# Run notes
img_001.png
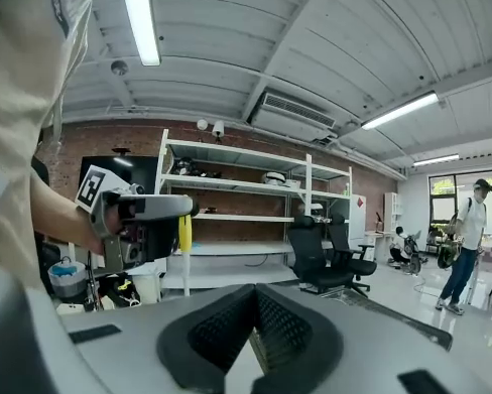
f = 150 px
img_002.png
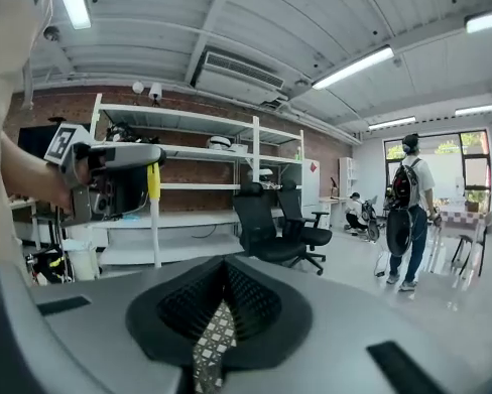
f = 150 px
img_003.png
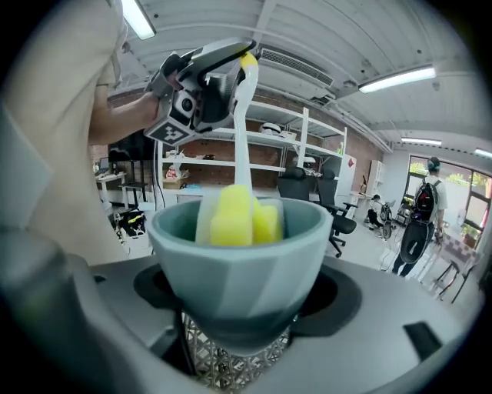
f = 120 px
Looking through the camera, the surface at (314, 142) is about 2.2 m away.
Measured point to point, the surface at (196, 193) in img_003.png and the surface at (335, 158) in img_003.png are 2.6 m apart.
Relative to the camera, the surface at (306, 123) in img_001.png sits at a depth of 2.3 m.
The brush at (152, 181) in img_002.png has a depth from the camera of 0.2 m.
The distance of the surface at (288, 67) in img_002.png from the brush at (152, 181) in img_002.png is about 2.4 m.
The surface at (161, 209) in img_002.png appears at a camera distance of 2.1 m.
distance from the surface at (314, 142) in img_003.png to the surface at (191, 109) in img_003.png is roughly 2.8 m
